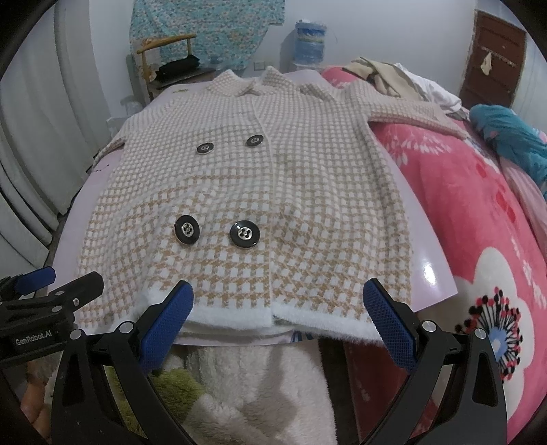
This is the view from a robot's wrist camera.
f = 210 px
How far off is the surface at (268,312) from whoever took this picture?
Approximately 14.6cm.
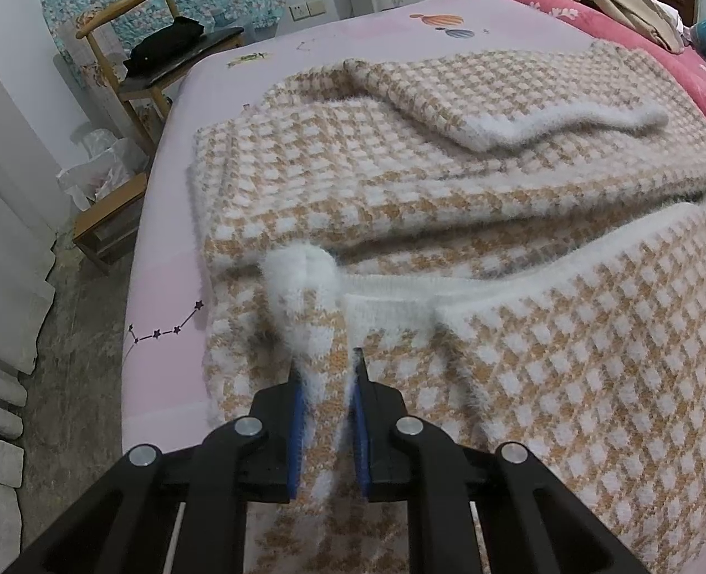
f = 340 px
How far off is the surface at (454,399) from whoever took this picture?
Approximately 10.9cm.
